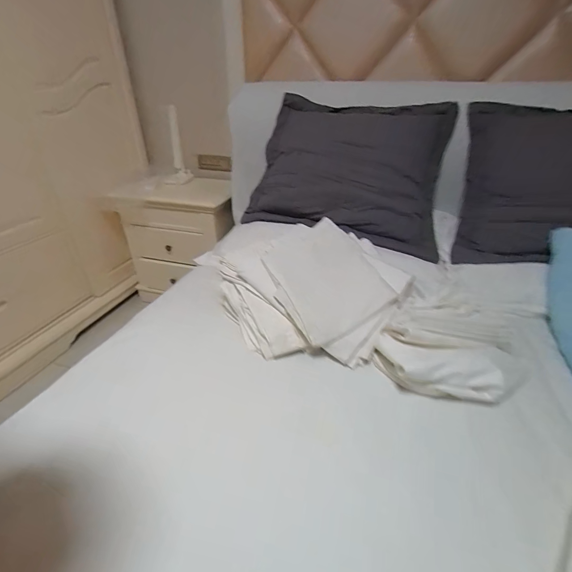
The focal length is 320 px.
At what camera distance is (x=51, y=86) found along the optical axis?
129.1cm

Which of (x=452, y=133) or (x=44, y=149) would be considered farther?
(x=44, y=149)

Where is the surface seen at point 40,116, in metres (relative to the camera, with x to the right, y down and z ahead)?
(-1.005, -0.696, 1.295)

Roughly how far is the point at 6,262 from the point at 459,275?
1764 millimetres

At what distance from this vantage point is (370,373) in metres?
0.65

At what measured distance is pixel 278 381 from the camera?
720 mm

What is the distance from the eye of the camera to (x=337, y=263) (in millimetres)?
759

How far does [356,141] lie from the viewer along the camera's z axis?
3.266 feet

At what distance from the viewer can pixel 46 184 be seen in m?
1.39

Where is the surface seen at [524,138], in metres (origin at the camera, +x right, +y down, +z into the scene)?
(0.720, -0.444, 0.958)

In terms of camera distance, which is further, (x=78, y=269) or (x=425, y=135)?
(x=78, y=269)

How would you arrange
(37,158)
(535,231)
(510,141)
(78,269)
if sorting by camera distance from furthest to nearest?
(78,269) → (37,158) → (510,141) → (535,231)

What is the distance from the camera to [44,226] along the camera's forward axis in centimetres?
142.6

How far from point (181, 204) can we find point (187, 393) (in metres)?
0.97

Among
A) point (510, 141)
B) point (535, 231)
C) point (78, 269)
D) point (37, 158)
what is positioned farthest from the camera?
point (78, 269)

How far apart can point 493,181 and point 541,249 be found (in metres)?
0.29

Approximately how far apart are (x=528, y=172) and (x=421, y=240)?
15.67 inches

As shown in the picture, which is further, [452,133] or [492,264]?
[452,133]

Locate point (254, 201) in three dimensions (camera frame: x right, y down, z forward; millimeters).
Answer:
(-113, -303, 1144)

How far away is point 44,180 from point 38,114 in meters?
0.26

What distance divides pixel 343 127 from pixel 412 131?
216 millimetres

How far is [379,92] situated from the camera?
3.519ft

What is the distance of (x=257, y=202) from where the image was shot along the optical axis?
1135 millimetres
